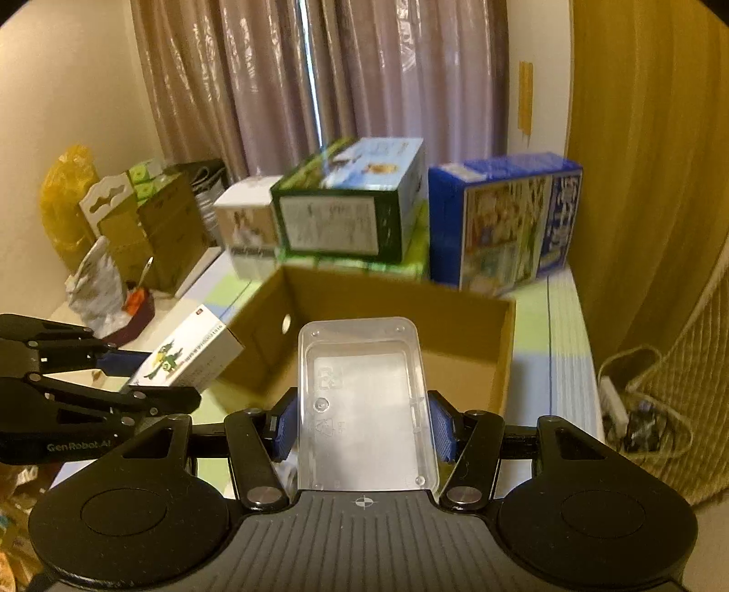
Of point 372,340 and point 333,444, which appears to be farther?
point 372,340

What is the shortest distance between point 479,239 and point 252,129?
1.412 metres

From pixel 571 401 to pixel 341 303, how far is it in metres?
0.368

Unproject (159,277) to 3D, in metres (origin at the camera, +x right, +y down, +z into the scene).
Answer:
(-0.817, -0.148, 1.178)

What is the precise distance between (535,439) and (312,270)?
1.395ft

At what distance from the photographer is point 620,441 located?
0.607m

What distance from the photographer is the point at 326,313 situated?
20.95 inches

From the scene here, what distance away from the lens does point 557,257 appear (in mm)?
585

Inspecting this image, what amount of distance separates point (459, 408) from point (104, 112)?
2.098m

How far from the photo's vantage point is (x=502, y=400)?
28.9 centimetres

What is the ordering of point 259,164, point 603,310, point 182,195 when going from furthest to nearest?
1. point 259,164
2. point 182,195
3. point 603,310

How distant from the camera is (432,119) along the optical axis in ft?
4.055

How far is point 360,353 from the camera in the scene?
13.9 cm

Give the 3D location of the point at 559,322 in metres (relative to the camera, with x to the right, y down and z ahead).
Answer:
(0.337, 0.013, 0.522)

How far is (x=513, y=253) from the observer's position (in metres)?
0.532

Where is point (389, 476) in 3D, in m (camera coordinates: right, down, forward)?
(0.009, 0.057, 0.110)

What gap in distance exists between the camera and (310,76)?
3.879 ft

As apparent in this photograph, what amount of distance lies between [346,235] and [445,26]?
3.828ft

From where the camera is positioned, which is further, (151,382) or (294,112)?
(294,112)

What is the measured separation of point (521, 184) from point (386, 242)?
227mm

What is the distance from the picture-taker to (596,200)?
21.32 inches

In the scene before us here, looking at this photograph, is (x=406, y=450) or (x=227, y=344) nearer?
(x=406, y=450)

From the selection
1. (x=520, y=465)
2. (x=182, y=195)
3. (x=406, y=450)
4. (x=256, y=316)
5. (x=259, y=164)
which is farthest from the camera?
(x=259, y=164)
